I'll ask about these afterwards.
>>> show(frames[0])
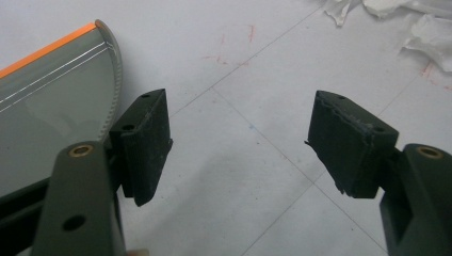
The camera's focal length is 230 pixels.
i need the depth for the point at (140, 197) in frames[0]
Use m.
about 0.084 meters
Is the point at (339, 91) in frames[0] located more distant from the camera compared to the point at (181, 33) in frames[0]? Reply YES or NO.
NO
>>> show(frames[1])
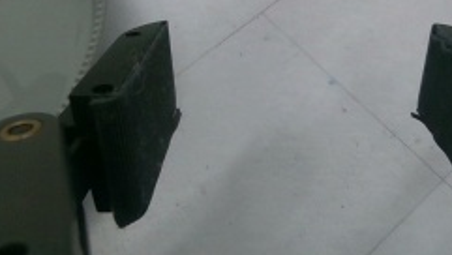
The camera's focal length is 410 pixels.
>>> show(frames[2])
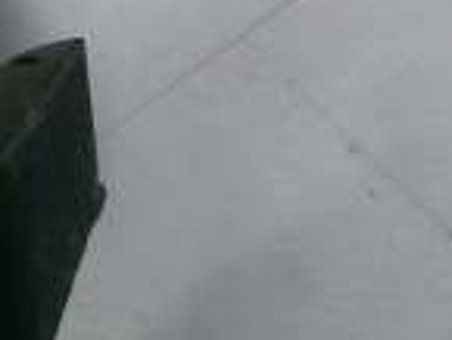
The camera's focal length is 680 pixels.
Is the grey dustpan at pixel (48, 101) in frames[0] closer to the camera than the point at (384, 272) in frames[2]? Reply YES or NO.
NO
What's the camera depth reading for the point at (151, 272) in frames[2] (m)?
about 0.147 meters
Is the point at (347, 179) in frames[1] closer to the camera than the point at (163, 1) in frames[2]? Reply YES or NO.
YES
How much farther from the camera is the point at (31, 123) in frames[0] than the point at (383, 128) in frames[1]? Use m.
0.026 meters
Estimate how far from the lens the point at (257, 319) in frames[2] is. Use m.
about 0.140 meters
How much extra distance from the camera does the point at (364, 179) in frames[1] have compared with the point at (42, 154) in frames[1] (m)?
about 0.059 meters
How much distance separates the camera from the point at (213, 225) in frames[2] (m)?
about 0.150 meters
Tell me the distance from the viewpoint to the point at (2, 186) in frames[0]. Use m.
about 0.144 meters
